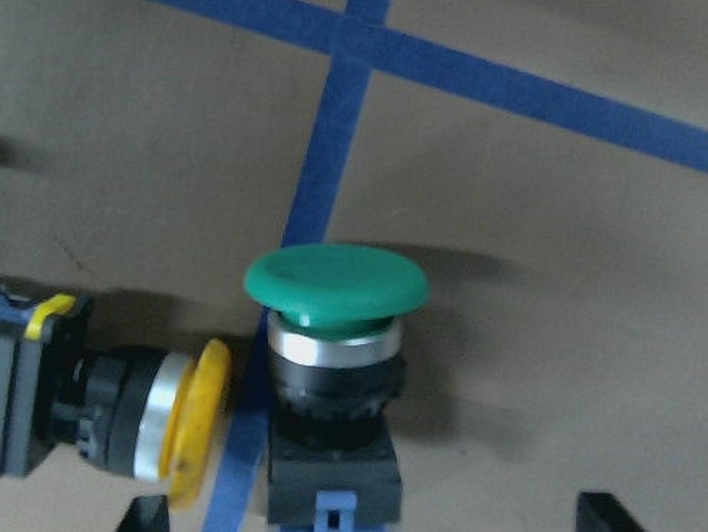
- Depth estimate for the surface at column 255, row 330, please. I need it in inches.
- roughly 6.7 inches
- Judging from the image, how far is the surface at column 360, row 122 from the surface at column 255, row 330 in inches?
- roughly 2.3 inches
- For this image, determine the depth of the surface at column 498, row 416. I need it in inches.
- roughly 7.2 inches
- Please verify whether the lens is less than 4 inches from the surface at column 571, row 192. Answer yes or no.
- no
- Is the separation between the surface at column 416, row 96 and the camera under 3 inches? Answer yes or no.
- no
- Work out how far the surface at column 688, row 198 is from the surface at column 571, row 192. I need it in inches.
- roughly 1.2 inches
- Work out how far the surface at column 154, row 115 is from the camera's viewpoint. I need it in inches.
- roughly 6.2 inches
